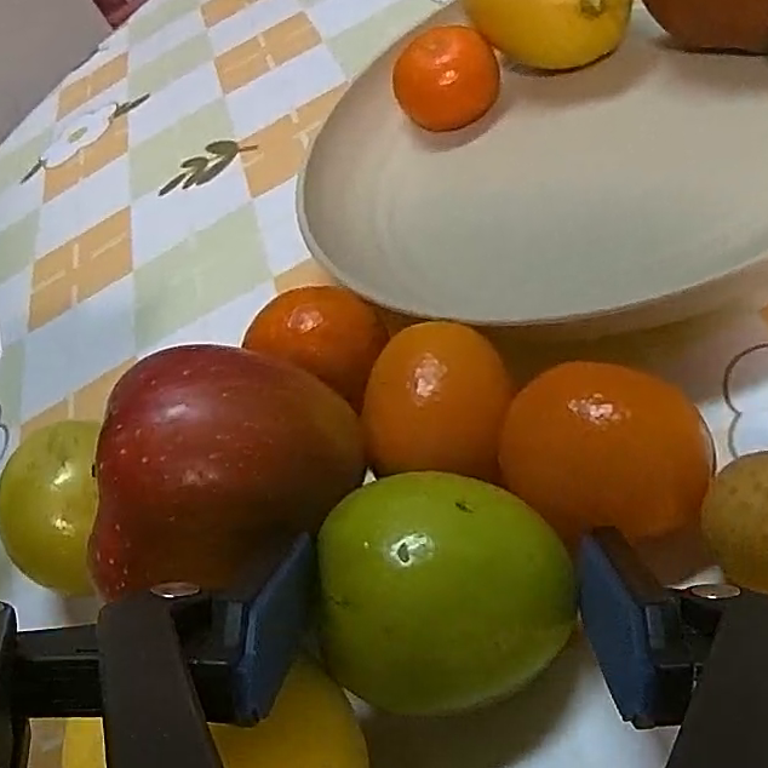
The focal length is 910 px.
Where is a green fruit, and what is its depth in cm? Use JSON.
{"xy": [447, 591], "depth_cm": 12.9}
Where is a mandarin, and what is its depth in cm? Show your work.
Location: (447, 76)
Edges: (403, 112), (488, 44)
Span in pixels = sqrt((488 - 403)^2 + (112 - 44)^2) = 109 px
Actual span ≈ 3.7 cm
Depth = focal length * actual span / span in pixels = 910 * 3.7 / 109 = 30.9 cm
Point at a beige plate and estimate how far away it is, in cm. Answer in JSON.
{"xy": [611, 210], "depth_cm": 24.6}
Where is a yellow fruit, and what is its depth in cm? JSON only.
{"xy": [296, 755], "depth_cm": 12.3}
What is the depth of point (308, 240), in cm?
25.2
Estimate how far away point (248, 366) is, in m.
0.176
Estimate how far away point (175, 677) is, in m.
0.078
